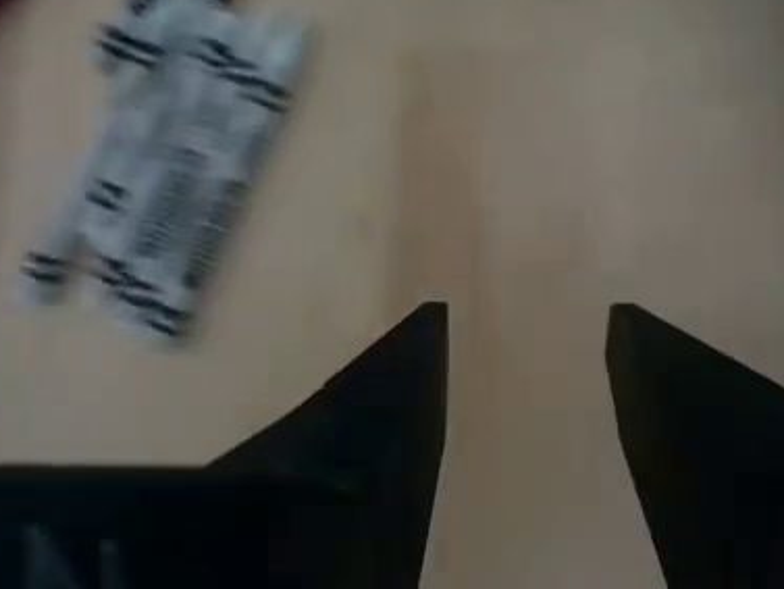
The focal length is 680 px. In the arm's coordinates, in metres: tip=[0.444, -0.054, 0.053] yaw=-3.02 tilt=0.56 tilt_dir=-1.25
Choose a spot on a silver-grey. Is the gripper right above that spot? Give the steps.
Silver-grey: at (169, 182)
Spot straight below the gripper: (543, 343)
Gap right in the picture: about -0.093 m
Gap up in the picture: about 0.041 m
Picture right, in the arm's axes = (cos(yaw), sin(yaw)) = (cos(-3.02), sin(-3.02)) = (-0.993, -0.121)
Picture up, in the arm's axes = (-sin(yaw), cos(yaw)) = (0.121, -0.993)
Move = gap right * picture right + gap up * picture up = -0.093 * (-0.993, -0.121) + 0.041 * (0.121, -0.993) = (0.097, -0.029) m
Goal = tip + move = (0.444, -0.054) + (0.097, -0.029) = (0.541, -0.083) m
Distance to move = sqrt(0.097^2 + (-0.029)^2) = 0.101 m
Lined up (within 0.02 m)? 0.101 >= 0.02, so no
